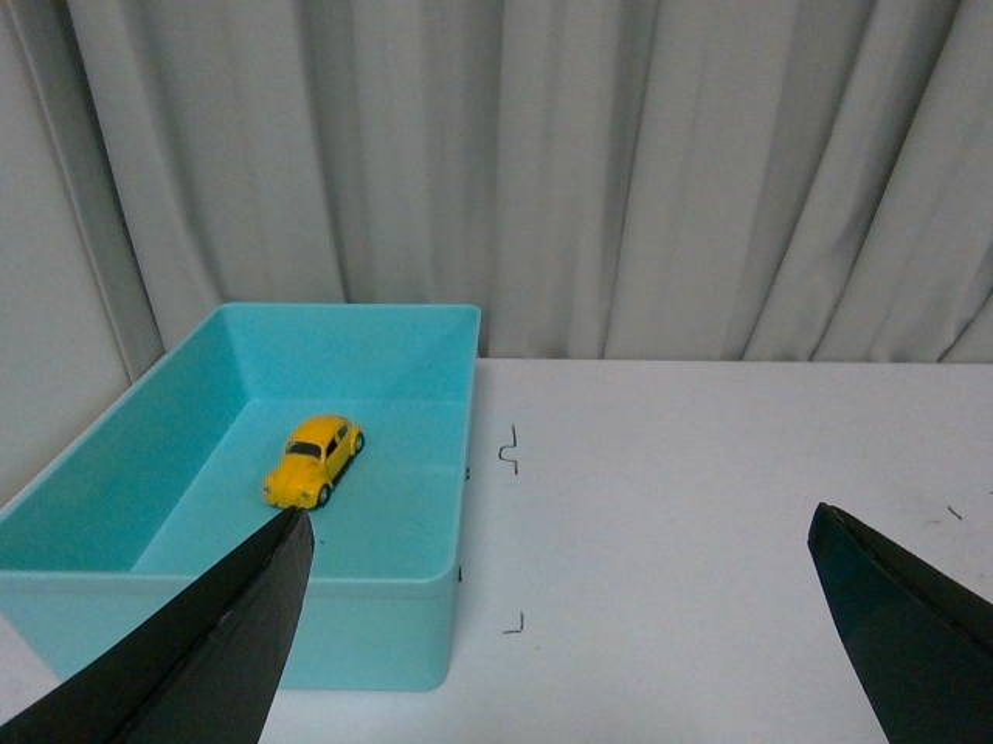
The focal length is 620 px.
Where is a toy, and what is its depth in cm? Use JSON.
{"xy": [326, 442], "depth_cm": 46.8}
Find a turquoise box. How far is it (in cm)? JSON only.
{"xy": [152, 495], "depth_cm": 44.2}
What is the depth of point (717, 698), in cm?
34.8
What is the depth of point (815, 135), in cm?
56.3
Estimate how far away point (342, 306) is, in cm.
56.1
